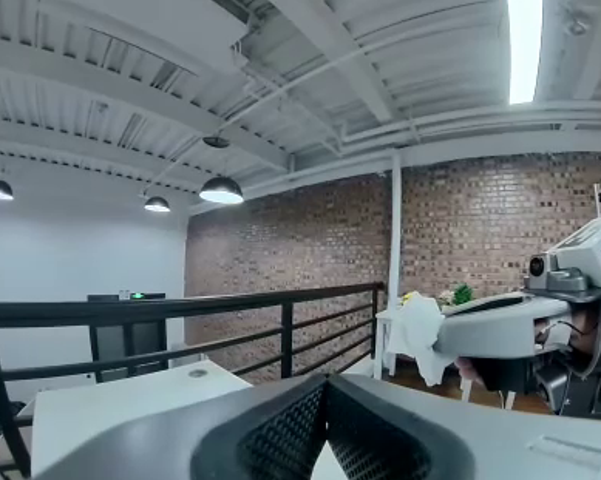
Give me the range from the camera to pixel (244, 96). I need it in m.
approx. 2.51 m
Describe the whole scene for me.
It's an indoor space with an exposed white ceiling, dome pendant lamps and a brick wall meeting a plain white one. A black railing runs across the middle, with white tabletops near it. Dark gripper fingers are at the bottom, and a pale robot arm with a camera-like device and a white cloth or bag hanging by it is on the right.
In terms of distance to the camera, which is greater: the point seen at (419, 334) or pixel (387, 158)?
pixel (387, 158)
Let me know the depth of pixel (251, 273). I need it in m.
approx. 4.25 m
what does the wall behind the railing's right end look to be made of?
Brick
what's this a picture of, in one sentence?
A wide-angle wrist view of a room with a brick wall, a black railing, white tables and another piece of robot equipment on the right.
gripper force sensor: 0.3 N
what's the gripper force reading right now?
The gripper force sensor reads 0.3 N.
